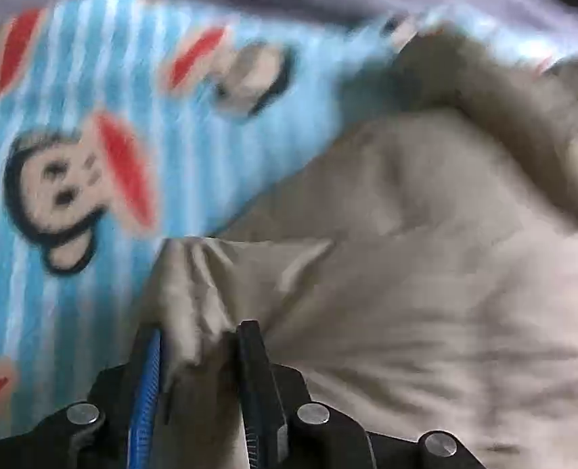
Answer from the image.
The Euclidean distance from the point at 22,21 to the taupe puffer coat near 453,306 measures 10.3 inches.
Of the point at 22,21 and the taupe puffer coat near 453,306, the more distant from the viewpoint is the point at 22,21.
The point at 394,345 sits 5.1 inches from the camera.
Looking through the camera, the point at 256,372 is about 3.6 inches away.
The distance between the camera and the point at 313,331 comes out to 5.2 inches.
The direct distance between the point at 313,331 and the point at 374,418 works out to 1.4 inches.
Relative to the camera, the point at 238,155 sits at a depth of 8.0 inches.
